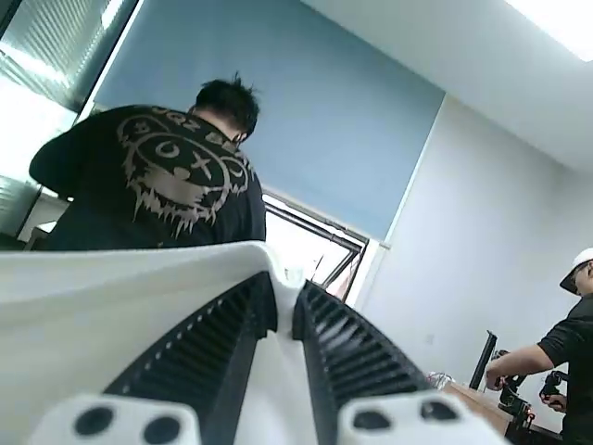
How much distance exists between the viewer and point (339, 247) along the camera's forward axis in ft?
8.547

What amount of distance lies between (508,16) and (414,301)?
67.24 inches

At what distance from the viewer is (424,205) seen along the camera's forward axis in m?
2.738

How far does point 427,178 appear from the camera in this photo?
2733 mm

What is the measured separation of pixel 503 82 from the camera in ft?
8.112

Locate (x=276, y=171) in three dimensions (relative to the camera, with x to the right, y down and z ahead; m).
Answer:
(-0.170, -0.287, 2.348)

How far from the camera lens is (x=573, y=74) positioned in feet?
7.320

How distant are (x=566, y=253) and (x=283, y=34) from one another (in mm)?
2527

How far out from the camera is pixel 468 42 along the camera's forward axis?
229.5 cm

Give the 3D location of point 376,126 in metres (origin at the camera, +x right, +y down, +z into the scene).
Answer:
(0.423, -0.583, 2.531)

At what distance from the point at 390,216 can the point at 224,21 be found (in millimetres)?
1451

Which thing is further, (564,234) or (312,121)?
(564,234)

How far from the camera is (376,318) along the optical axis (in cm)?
267.2

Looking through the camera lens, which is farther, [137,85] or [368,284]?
[368,284]

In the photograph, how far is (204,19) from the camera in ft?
7.059

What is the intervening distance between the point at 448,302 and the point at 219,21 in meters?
2.224

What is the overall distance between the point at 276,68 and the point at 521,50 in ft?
4.274

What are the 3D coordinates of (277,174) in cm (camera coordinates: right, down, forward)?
(-16.5, -27.1, 235.1)

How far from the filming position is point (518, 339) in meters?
3.011

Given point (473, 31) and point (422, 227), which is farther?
point (422, 227)

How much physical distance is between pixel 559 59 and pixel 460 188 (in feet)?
3.056
